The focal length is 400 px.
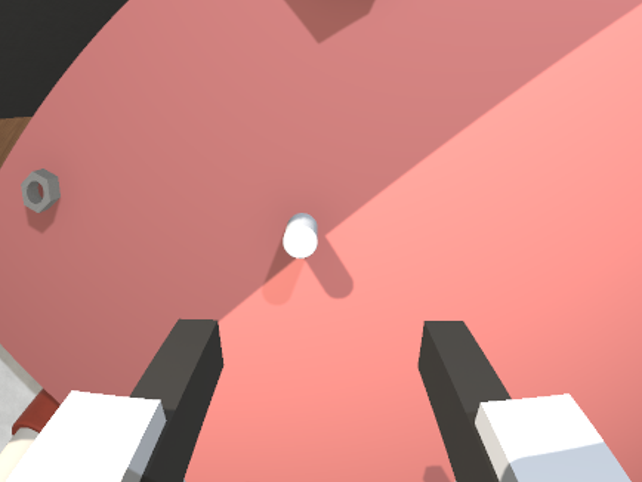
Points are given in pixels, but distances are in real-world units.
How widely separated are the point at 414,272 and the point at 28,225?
35.4 centimetres

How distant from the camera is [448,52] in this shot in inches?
10.68

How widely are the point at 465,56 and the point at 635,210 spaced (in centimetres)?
22.6

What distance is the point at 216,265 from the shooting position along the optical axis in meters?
0.318

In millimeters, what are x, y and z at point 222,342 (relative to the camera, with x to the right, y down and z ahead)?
(-88, 89, 339)

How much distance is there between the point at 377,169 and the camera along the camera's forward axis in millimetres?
298

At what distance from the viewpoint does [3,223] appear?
0.301 metres

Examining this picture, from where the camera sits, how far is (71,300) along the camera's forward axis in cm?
32.5

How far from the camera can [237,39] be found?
26.8cm

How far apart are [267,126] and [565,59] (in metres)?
0.254

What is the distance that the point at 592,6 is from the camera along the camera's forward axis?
25.2 centimetres

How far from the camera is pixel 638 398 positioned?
0.375 m

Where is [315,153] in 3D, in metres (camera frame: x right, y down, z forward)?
(-0.004, -0.066, 0.294)
